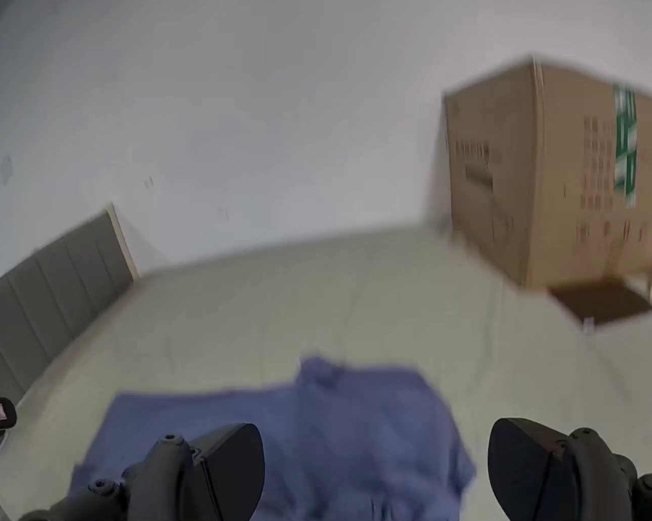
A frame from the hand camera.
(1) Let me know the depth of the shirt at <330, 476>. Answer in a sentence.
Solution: Along the camera's viewing axis, the shirt at <330, 476> is 28.4 cm out.
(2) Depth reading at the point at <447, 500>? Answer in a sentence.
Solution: From the lens, the point at <447, 500> is about 21.5 cm away.
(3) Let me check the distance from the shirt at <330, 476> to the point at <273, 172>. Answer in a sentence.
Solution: A string stretched from the shirt at <330, 476> to the point at <273, 172> would measure 102.2 cm.
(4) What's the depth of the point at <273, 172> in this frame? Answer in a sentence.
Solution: Looking through the camera, the point at <273, 172> is about 108.7 cm away.
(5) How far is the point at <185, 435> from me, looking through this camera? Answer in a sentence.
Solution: From the lens, the point at <185, 435> is about 37.3 cm away.
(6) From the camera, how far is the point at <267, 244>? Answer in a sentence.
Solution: The point at <267, 244> sits 119.3 cm from the camera.
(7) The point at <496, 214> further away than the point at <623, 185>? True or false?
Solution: True
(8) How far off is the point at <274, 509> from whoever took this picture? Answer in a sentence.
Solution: The point at <274, 509> is at a depth of 25.3 cm.
